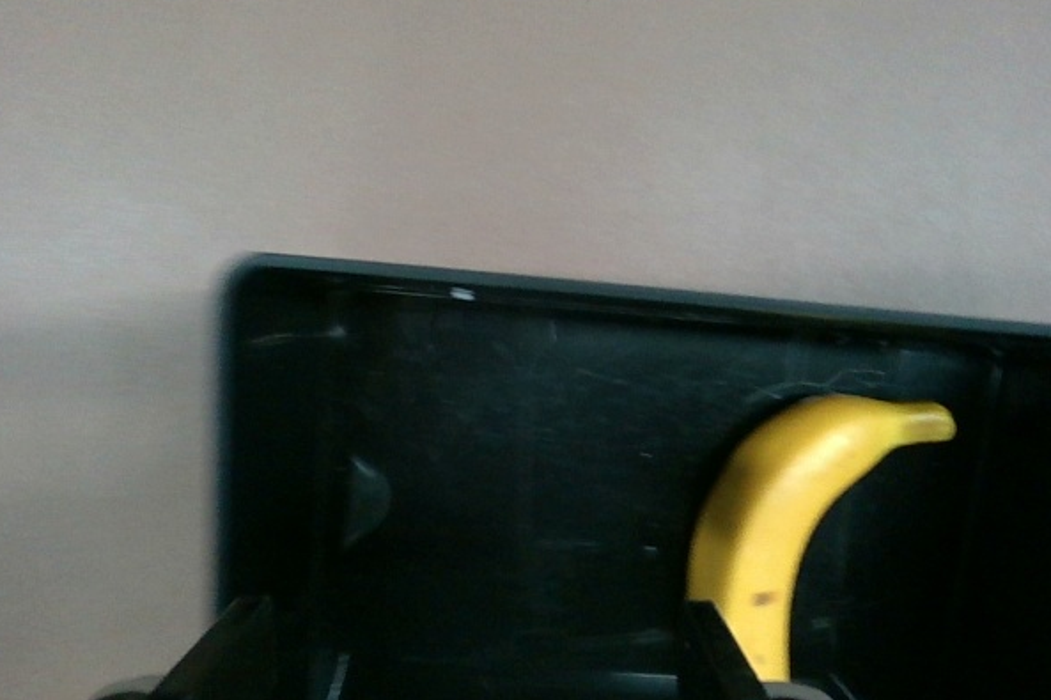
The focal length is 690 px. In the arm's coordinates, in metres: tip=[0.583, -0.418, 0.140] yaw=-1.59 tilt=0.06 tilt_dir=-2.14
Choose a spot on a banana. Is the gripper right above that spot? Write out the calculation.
Banana: pixel (778, 513)
Where the gripper would land: (481, 482)
Gap right in the picture ≈ 0.117 m
Gap up in the picture ≈ -0.007 m
Picture right, in the arm's axes = (cos(yaw), sin(yaw)) = (cos(-1.59), sin(-1.59)) = (-0.019, -1.000)
Picture up, in the arm's axes = (-sin(yaw), cos(yaw)) = (1.000, -0.019)
Move = gap right * picture right + gap up * picture up = 0.117 * (-0.019, -1.000) + (-0.007) * (1.000, -0.019) = (-0.009, -0.117) m
New position = tip + move = (0.583, -0.418) + (-0.009, -0.117) = (0.574, -0.535) m
Length of the move = sqrt((-0.009)^2 + (-0.117)^2) = 0.117 m
Lined up (within 0.02 m)? 0.117 >= 0.02, so no
